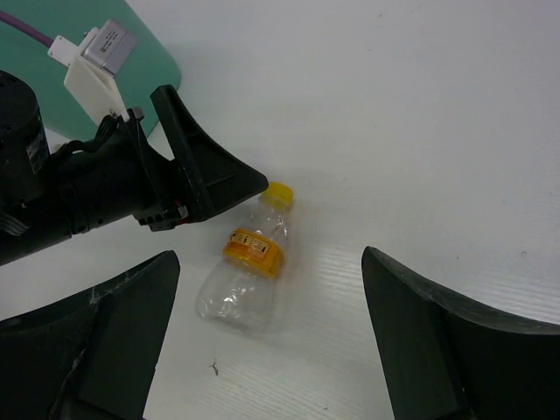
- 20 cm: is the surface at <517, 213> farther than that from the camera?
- Yep.
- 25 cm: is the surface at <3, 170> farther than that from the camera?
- Nope.
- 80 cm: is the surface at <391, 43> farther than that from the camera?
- Nope.
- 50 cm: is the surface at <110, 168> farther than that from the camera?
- Nope.
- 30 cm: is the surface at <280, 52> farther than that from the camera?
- Yep.
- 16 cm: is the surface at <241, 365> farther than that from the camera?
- Yep.
